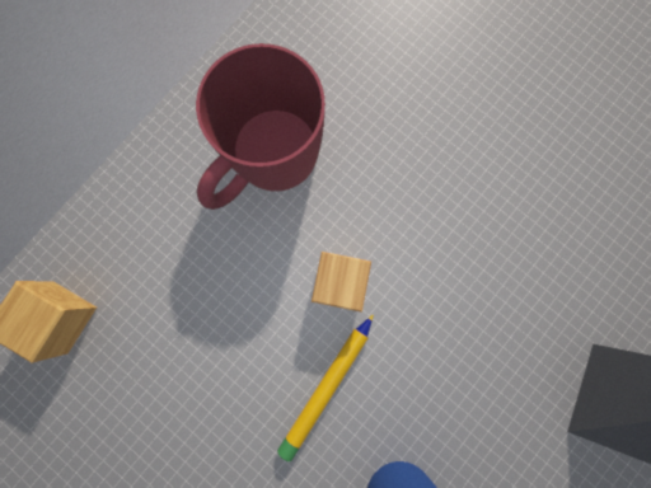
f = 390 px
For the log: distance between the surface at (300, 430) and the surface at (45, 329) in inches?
6.6
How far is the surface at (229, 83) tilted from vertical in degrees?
2
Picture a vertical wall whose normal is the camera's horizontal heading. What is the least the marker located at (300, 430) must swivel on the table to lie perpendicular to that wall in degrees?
30
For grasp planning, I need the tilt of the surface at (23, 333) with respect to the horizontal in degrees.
0
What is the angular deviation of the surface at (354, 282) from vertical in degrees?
90
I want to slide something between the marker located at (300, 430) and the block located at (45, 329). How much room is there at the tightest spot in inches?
6.1
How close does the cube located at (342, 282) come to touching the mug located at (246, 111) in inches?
2.0
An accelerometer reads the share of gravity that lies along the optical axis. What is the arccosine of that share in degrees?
7
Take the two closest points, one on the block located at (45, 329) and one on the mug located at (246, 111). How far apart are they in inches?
4.1
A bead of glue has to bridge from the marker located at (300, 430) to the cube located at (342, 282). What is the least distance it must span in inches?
0.3
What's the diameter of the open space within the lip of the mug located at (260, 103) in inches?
2.6
